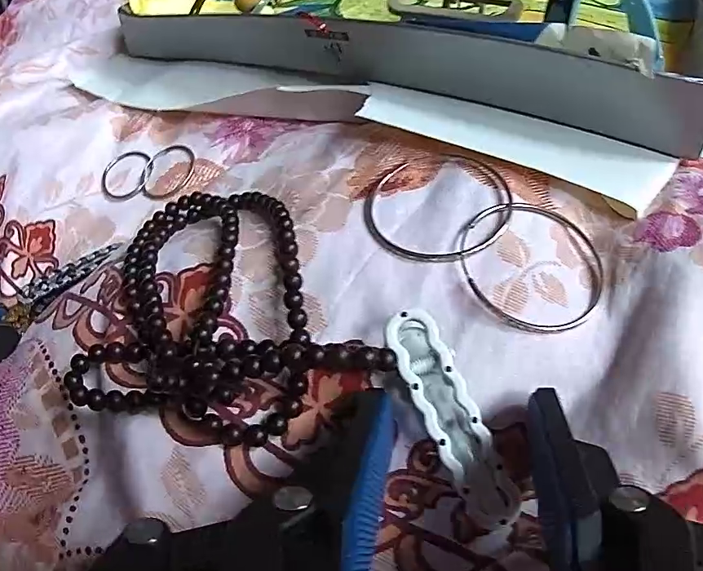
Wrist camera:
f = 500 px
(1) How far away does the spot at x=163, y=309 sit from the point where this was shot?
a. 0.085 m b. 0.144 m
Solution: b. 0.144 m
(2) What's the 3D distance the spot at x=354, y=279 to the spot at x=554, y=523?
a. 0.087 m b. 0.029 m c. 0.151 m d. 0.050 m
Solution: a. 0.087 m
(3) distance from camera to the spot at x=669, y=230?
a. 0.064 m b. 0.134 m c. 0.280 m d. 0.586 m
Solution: b. 0.134 m
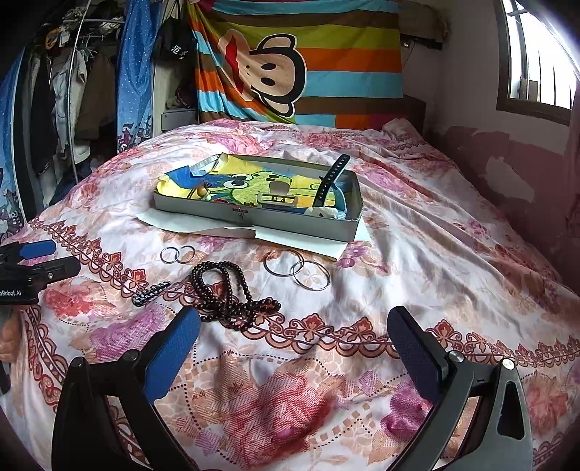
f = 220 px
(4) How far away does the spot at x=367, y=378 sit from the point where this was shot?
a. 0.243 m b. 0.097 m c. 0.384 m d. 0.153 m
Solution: d. 0.153 m
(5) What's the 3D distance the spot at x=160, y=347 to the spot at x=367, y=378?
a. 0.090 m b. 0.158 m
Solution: b. 0.158 m
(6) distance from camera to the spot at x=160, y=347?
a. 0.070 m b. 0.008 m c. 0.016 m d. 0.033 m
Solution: a. 0.070 m
